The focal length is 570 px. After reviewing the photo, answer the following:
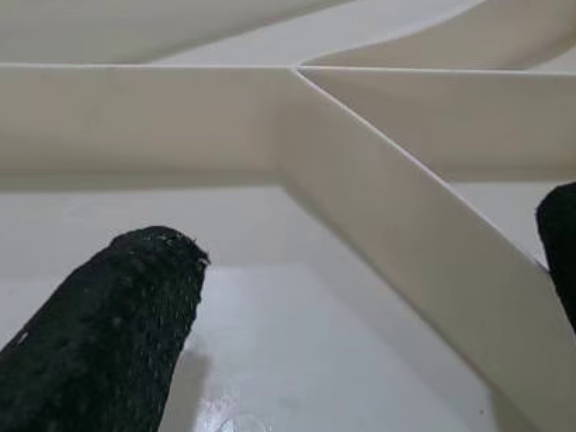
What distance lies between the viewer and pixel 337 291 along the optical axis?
12.6 cm

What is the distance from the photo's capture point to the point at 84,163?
14.7cm

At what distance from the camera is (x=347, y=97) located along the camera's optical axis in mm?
142

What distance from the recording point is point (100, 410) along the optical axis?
0.07 m

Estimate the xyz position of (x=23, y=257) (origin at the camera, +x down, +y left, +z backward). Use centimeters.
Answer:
(0.9, 5.8, -13.2)

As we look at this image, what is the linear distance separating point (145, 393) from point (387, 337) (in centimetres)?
5.9

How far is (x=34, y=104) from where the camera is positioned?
136 millimetres

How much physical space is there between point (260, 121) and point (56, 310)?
8.3 cm

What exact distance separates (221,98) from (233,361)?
62 millimetres

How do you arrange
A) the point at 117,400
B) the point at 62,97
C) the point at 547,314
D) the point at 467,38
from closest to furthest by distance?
the point at 117,400 → the point at 547,314 → the point at 62,97 → the point at 467,38

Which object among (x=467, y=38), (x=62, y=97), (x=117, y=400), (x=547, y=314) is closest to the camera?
(x=117, y=400)

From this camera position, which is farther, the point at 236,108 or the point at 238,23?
the point at 238,23

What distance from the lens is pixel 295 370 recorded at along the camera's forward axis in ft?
0.40

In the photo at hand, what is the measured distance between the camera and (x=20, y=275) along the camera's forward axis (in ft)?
0.42

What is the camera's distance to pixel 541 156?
15.2 centimetres

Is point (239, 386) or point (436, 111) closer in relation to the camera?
point (239, 386)

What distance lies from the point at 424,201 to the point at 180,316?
0.183 feet

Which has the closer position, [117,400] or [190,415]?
[117,400]

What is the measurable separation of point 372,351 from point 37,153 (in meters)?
0.09

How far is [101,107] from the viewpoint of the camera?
13.9 centimetres

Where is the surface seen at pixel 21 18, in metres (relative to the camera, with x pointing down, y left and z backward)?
(-0.054, 0.072, -0.158)

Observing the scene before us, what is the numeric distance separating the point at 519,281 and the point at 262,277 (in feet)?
0.18

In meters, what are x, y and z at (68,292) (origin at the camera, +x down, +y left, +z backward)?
(0.009, 0.027, -0.074)
